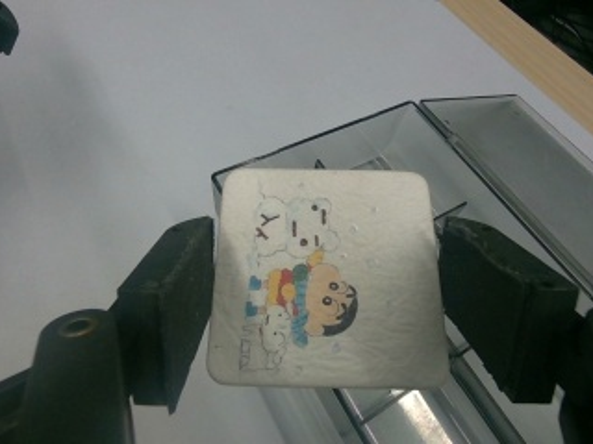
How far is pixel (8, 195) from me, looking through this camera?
~21.4 centimeters
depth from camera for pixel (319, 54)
~30.4 centimeters
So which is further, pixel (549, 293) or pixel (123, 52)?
pixel (123, 52)
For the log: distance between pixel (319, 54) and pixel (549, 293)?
~27.7 centimeters
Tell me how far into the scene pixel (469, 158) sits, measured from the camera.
~20.8 centimeters
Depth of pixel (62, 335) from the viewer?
~6.2 centimeters
